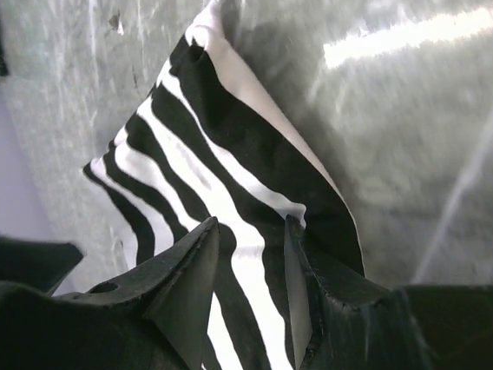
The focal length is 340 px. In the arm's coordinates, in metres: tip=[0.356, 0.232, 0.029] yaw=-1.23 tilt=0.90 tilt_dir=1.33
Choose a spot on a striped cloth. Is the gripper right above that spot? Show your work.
Striped cloth: at (208, 147)
Spot straight below the gripper: (262, 220)
Gap right in the picture ≈ -0.034 m
Gap up in the picture ≈ 0.027 m
Picture right, in the arm's axes = (cos(yaw), sin(yaw)) = (cos(-1.23), sin(-1.23)) = (0.334, -0.942)
Picture up, in the arm's axes = (-sin(yaw), cos(yaw)) = (0.942, 0.334)
Move = gap right * picture right + gap up * picture up = -0.034 * (0.334, -0.942) + 0.027 * (0.942, 0.334) = (0.014, 0.041) m
Goal = tip + move = (0.356, 0.232) + (0.014, 0.041) = (0.370, 0.273) m
Length of the move = sqrt(0.014^2 + 0.041^2) = 0.043 m
Lined up (within 0.02 m)? 0.043 >= 0.02, so no
